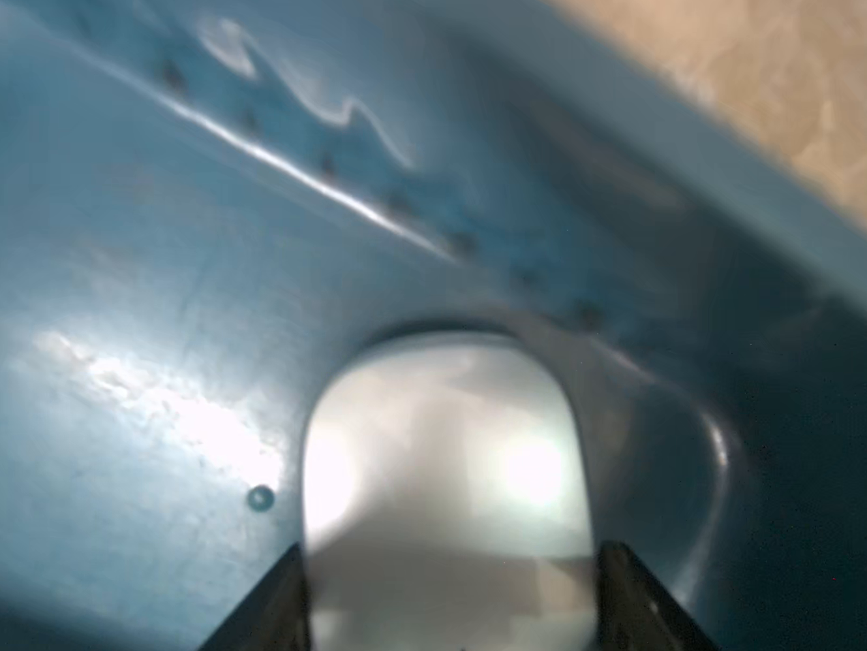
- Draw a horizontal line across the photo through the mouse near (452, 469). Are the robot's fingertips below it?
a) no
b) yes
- b
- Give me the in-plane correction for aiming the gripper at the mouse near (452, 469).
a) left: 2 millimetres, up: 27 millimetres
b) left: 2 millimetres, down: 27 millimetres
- a
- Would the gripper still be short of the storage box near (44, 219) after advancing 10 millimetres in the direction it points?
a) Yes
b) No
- a
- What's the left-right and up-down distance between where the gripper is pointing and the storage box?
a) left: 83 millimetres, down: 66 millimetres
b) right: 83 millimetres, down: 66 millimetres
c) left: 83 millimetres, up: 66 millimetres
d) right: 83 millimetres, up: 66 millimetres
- c
